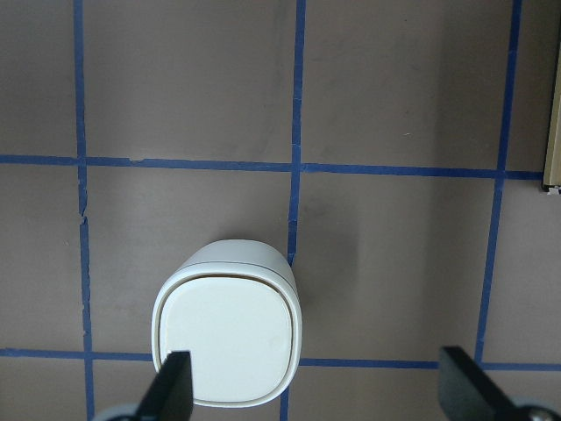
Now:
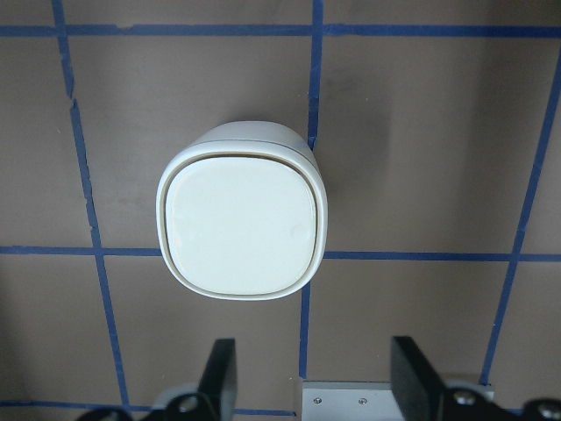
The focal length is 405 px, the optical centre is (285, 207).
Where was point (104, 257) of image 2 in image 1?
[93, 361]
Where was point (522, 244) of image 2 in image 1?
[482, 353]
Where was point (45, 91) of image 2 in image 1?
[60, 209]
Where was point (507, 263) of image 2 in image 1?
hidden
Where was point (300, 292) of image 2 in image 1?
[278, 399]
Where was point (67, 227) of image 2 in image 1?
[61, 331]
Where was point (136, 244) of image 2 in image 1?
[125, 348]
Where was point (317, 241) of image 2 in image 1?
[293, 353]
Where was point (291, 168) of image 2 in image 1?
[270, 287]
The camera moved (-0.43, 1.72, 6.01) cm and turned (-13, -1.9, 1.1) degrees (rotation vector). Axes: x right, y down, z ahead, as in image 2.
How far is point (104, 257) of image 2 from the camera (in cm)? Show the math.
In image 1: (93, 361)
Lens distortion: small
Without the rotation = (93, 361) rotated by (13, 1.9, -1.1) degrees = (121, 264)
Disparity in x = 121 − 104 = 17 px
Pixels from centre = 121 − 285 = -164 px
Depth = (focal length × move right − pixels from centre × move ahead) ÷ disparity = (405 × (-0.43) − (-164) × 6.01) ÷ 17 = (-174.15 − (-985.64)) ÷ 17 = 811.49 ÷ 17 = 47.7 cm
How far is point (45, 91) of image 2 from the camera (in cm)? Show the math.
In image 1: (60, 209)
Lens distortion: small
Without the rotation = (60, 209) rotated by (13, 1.9, -1.1) degrees = (71, 121)
Disparity in y = 121 − 91 = 30 px
Pixels from centre = 121 − 207 = -86 px
Depth = (focal length × move down − pixels from centre × move ahead) ÷ disparity = (405 × 1.72 − (-86) × 6.01) ÷ 30 = (696.6 − (-516.86)) ÷ 30 = 1213.46 ÷ 30 = 40.4 cm
